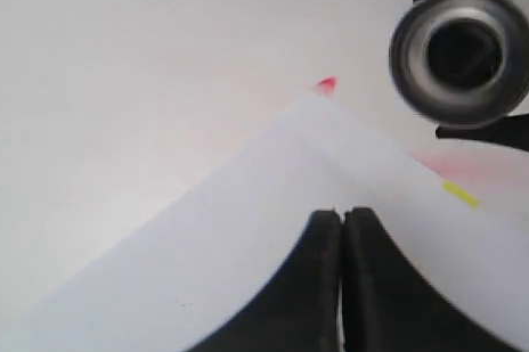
Estimate the left/right move needed to align the gripper with the paper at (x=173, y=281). [cm] No need to be exact. Say it as you would aloud.
nine centimetres left
Along the gripper's forward direction, how far do the fingertips have left to the paper (cm)? No need to be exact. Say it as you would aloud.
sixteen centimetres
